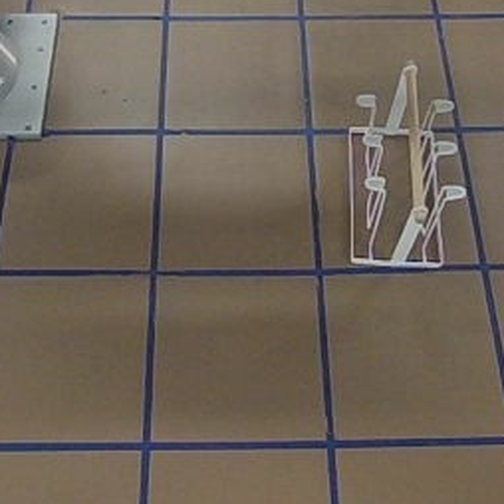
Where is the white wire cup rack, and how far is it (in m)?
(397, 199), 1.109 m
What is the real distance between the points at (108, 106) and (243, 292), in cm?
39.2
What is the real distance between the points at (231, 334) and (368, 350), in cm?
18.9
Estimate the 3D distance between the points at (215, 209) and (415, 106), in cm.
33.3
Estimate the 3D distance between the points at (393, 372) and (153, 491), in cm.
34.9
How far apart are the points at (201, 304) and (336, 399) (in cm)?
22.5
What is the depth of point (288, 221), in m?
1.098
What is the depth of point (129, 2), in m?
1.314
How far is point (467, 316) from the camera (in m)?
1.028
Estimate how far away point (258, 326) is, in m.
1.023
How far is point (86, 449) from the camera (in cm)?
94.3
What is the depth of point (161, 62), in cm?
124.8
